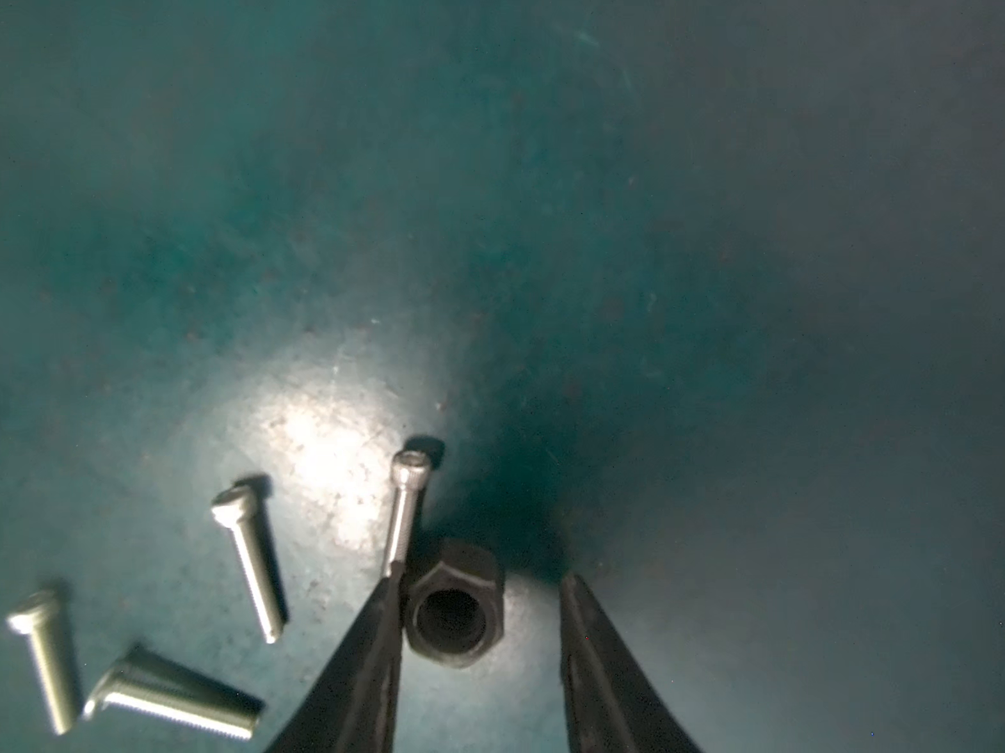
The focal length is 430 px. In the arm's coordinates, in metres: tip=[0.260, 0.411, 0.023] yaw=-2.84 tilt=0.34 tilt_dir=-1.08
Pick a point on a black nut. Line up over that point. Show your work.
Black nut: at (453, 599)
Going straight down, the gripper lands at: (470, 603)
Gap right in the image ≈ -0.005 m
Gap up in the image ≈ -0.002 m
Image right, in the arm's axes = (cos(yaw), sin(yaw)) = (cos(-2.84), sin(-2.84)) = (-0.955, -0.297)
Image up, in the arm's axes = (-sin(yaw), cos(yaw)) = (0.297, -0.955)
Move = gap right × image right + gap up × image up = -0.005 × (-0.955, -0.297) + (-0.002) × (0.297, -0.955) = (0.004, 0.003) m
Goal = tip + move = (0.260, 0.411) + (0.004, 0.003) = (0.264, 0.414) m
Length of the move = √(0.004² + 0.003²) = 0.005 m
Lined up before moving (within 0.02 m)? 0.005 < 0.02, so yes
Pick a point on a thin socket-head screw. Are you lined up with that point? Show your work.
Thin socket-head screw: at (235, 506)
Going straight down, the gripper lands at: (470, 603)
Gap right in the image ≈ -0.053 m
Gap up in the image ≈ 0.019 m
Image right, in the arm's axes = (cos(yaw), sin(yaw)) = (cos(-2.84), sin(-2.84)) = (-0.955, -0.297)
Image up, in the arm's axes = (-sin(yaw), cos(yaw)) = (0.297, -0.955)
Move = gap right × image right + gap up × image up = -0.053 × (-0.955, -0.297) + 0.019 × (0.297, -0.955) = (0.056, -0.002) m
Goal = tip + move = (0.260, 0.411) + (0.056, -0.002) = (0.316, 0.409) m
Length of the move = √(0.056² + (-0.002)²) = 0.056 m
Lined up (within 0.02 m)? 0.056 ≥ 0.02, so no
